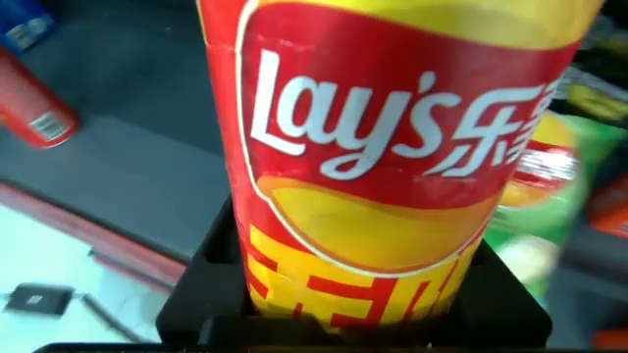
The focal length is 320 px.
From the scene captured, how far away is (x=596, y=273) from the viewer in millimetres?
313

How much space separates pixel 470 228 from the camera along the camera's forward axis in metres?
0.060

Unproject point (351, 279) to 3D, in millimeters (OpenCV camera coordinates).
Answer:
(8, 20, 62)

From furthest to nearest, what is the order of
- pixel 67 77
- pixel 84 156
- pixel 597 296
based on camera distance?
pixel 67 77 → pixel 84 156 → pixel 597 296

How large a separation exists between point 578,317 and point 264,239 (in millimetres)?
363

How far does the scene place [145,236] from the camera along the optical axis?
1.140 feet

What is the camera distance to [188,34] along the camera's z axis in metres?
0.507

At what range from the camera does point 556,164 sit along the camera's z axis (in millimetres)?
227

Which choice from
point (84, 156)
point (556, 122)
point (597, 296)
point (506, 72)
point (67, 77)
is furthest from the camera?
point (67, 77)

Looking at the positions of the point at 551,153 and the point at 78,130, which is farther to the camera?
the point at 78,130

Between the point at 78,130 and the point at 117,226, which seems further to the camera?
the point at 78,130

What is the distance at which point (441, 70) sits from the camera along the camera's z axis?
4.2 centimetres

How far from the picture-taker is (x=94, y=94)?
0.459m

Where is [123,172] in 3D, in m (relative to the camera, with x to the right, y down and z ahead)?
(-0.228, -0.005, 0.388)

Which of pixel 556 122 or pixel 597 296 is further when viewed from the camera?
pixel 597 296

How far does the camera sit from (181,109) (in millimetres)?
434

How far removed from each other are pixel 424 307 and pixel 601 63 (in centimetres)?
25.7

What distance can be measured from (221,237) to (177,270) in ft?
0.938

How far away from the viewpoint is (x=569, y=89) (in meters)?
0.226

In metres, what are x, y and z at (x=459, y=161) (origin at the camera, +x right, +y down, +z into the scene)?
(0.023, -0.002, 0.050)

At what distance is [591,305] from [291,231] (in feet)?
1.227

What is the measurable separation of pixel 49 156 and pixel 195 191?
0.206 metres

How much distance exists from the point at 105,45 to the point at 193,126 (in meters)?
0.250
